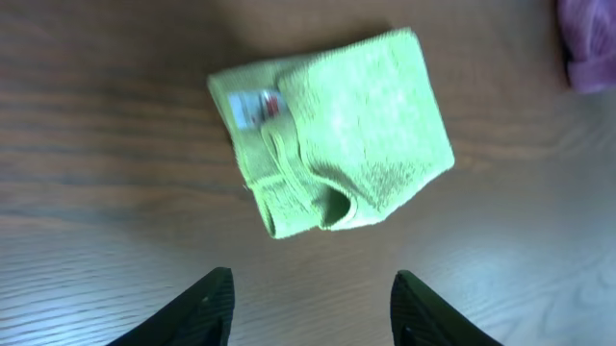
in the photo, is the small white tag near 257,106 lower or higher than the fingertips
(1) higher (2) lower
1
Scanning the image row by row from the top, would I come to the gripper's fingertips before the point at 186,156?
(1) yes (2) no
2
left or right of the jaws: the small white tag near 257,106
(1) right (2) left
2
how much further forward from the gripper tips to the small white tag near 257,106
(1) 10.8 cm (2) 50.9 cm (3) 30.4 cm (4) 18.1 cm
1
